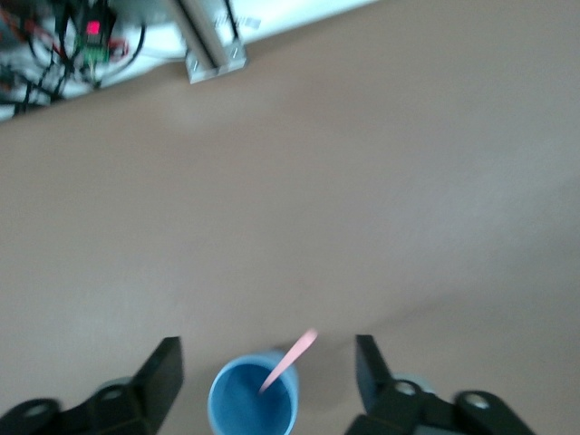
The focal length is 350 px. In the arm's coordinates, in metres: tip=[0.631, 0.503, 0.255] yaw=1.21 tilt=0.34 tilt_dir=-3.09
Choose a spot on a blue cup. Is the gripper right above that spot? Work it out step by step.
Blue cup: at (227, 410)
Where the gripper would land: (312, 311)
Gap right in the picture ≈ -0.076 m
Gap up in the picture ≈ -0.084 m
Picture right, in the arm's axes = (cos(yaw), sin(yaw)) = (cos(1.21), sin(1.21)) = (0.353, 0.936)
Picture up, in the arm's axes = (-sin(yaw), cos(yaw)) = (-0.936, 0.353)
Move = gap right · picture right + gap up · picture up = -0.076 · (0.353, 0.936) + (-0.084) · (-0.936, 0.353) = (0.052, -0.101) m
New position = tip + move = (0.631, 0.503) + (0.052, -0.101) = (0.683, 0.402) m
Length of the move = √(0.052² + (-0.101)²) = 0.114 m
Lined up (within 0.02 m)? 0.114 ≥ 0.02, so no
